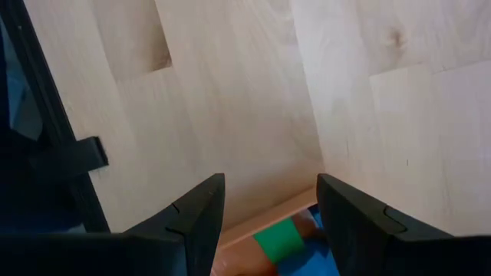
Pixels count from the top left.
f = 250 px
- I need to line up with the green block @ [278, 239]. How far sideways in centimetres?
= 1.2 to the right
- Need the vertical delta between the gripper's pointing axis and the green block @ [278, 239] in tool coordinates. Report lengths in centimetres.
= 7.7 down
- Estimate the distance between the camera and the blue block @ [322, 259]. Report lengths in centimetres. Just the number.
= 17.1
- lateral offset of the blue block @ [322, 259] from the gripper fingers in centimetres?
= 4.2 to the right
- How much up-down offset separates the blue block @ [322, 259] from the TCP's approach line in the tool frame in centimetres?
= 8.2 down
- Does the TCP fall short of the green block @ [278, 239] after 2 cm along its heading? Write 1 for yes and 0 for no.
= 1
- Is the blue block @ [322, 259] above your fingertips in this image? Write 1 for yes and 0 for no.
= 0
